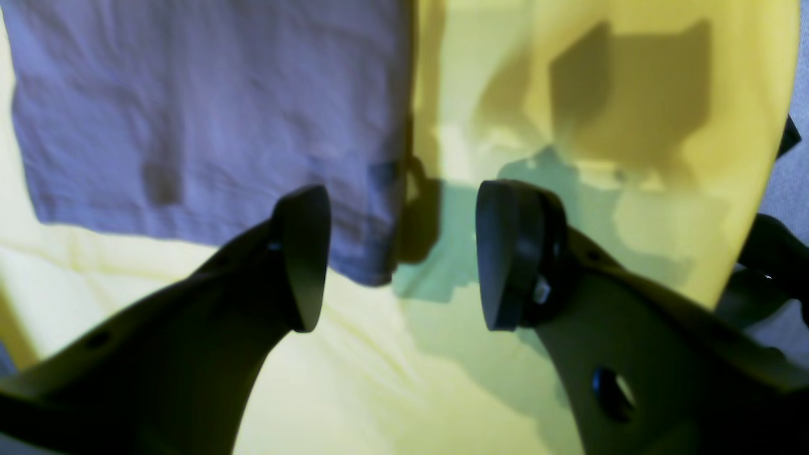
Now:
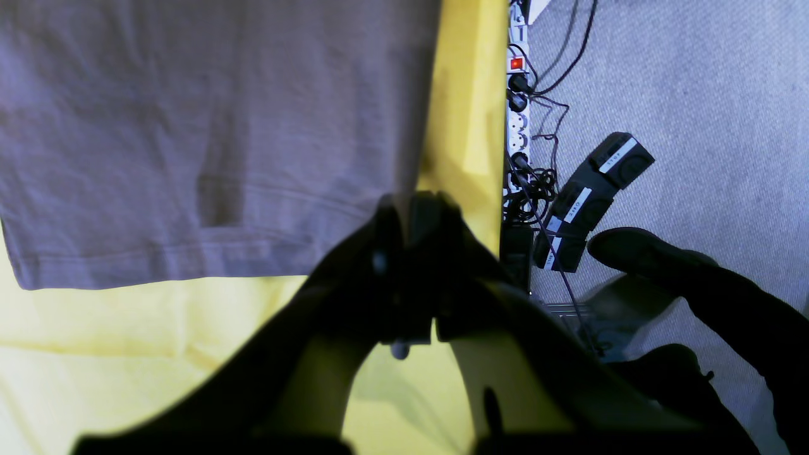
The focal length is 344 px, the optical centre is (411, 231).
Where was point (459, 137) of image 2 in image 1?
[718, 128]
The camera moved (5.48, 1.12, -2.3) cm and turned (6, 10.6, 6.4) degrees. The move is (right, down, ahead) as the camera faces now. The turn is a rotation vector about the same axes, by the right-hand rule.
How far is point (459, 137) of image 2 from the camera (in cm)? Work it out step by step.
In image 1: (718, 128)
Lens distortion: small
With the camera's turn undone = (718, 128) rotated by (-6, -10.6, -6.4) degrees = (604, 151)
Disparity in x = 604 - 459 = 145 px
Pixels from centre = 604 - 411 = 193 px
Depth = (focal length · move right - pixels from centre · move ahead) / disparity = (344 · 5.48 - 193 · (-2.3)) / 145 = (1885.12 - (-443.9)) / 145 = 2329.02 / 145 = 16.1 cm
